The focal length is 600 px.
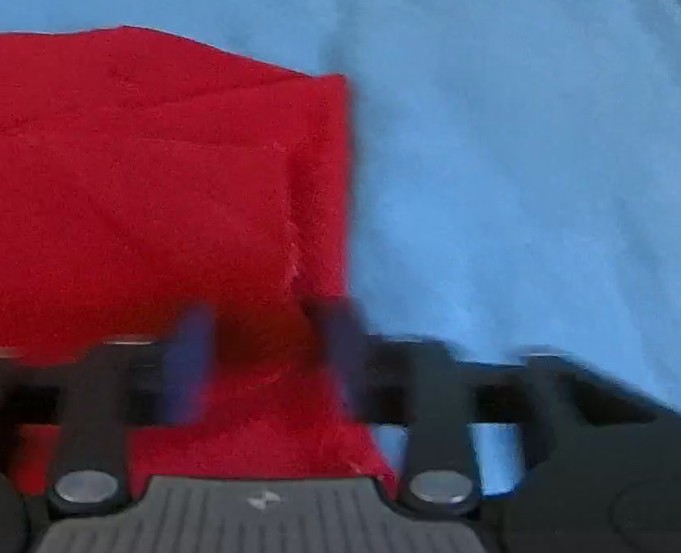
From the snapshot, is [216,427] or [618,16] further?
[618,16]

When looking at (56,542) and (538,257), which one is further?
(538,257)

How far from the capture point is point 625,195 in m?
0.224

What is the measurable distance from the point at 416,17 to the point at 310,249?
5.74 inches

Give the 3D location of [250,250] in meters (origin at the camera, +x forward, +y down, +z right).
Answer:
(0.174, -0.008, -0.026)

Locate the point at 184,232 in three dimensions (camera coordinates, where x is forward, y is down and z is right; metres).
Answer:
(0.173, -0.013, -0.046)

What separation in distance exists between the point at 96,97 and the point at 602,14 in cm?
26.1

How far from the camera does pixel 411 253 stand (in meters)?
0.201

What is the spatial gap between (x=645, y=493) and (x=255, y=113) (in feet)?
0.586

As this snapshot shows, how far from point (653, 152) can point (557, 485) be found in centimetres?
22.4

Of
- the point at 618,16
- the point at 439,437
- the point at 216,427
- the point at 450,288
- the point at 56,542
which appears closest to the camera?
the point at 56,542

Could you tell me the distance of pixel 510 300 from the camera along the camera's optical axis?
19.7cm

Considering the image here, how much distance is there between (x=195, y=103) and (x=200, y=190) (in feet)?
0.129

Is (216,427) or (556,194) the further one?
(556,194)

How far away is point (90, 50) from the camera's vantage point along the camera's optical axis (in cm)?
21.0

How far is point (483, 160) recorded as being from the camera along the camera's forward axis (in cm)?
22.5

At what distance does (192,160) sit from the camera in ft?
0.617

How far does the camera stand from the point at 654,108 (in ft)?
0.824

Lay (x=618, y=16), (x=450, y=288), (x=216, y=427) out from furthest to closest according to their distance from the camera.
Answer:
(x=618, y=16)
(x=450, y=288)
(x=216, y=427)

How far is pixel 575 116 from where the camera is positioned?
0.241m

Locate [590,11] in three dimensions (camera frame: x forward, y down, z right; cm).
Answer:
(28.0, -13.6, 14.0)

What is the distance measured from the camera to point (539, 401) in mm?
80
